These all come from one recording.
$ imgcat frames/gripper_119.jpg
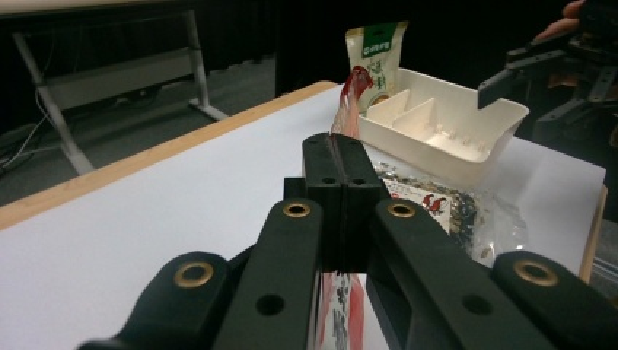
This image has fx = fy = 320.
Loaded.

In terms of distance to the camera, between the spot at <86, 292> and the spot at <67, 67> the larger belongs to the spot at <67, 67>.
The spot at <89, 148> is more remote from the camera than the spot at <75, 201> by 1266 mm.
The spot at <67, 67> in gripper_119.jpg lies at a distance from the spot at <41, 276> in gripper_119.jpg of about 1870 mm.
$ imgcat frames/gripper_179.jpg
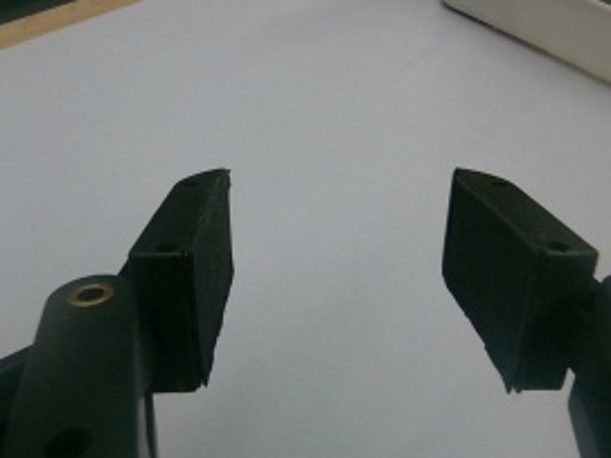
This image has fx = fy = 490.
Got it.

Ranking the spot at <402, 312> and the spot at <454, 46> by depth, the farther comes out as the spot at <454, 46>.
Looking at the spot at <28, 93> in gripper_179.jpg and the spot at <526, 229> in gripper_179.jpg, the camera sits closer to the spot at <526, 229> in gripper_179.jpg.
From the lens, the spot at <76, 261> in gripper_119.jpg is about 328 mm away.
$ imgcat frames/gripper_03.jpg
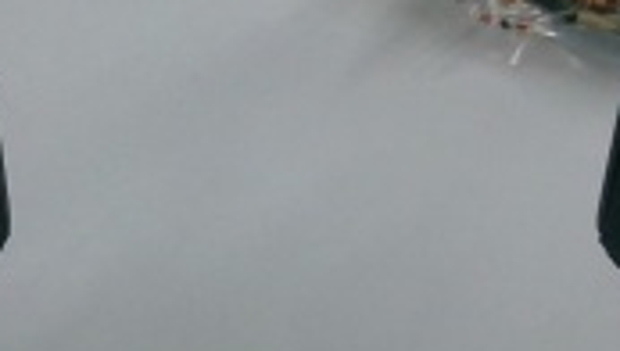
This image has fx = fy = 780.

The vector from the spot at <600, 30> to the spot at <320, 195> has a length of 110 mm.
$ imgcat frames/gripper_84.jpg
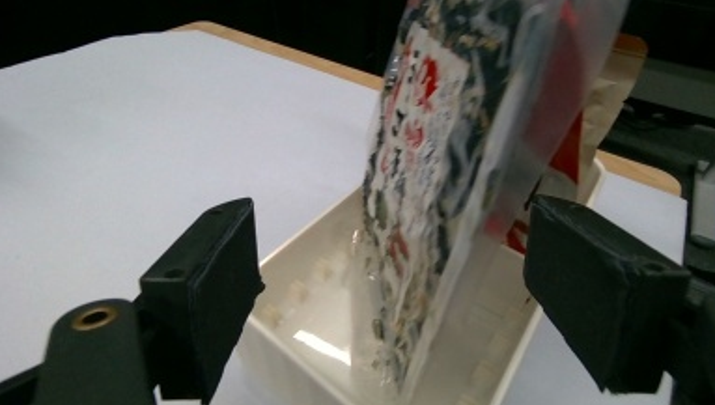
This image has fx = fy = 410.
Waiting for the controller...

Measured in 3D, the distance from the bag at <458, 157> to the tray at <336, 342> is 168 mm.
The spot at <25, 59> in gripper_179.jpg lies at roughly 335 mm from the camera.
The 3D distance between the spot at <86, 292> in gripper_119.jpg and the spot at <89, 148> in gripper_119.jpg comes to 1679 mm.
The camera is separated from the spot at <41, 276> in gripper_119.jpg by 313 mm.
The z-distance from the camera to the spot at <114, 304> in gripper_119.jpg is 294 mm.
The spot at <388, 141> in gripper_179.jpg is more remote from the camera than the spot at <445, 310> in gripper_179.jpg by 74 mm.
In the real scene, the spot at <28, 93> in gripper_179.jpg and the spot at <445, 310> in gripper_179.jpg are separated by 283 mm, point to point.
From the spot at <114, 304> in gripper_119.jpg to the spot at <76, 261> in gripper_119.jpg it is 76 mm.
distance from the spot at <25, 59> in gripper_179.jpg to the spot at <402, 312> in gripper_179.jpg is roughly 304 mm
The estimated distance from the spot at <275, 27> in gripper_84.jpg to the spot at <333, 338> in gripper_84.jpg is 1623 mm.
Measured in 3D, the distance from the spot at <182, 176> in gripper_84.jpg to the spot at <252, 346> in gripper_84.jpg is 238 mm.
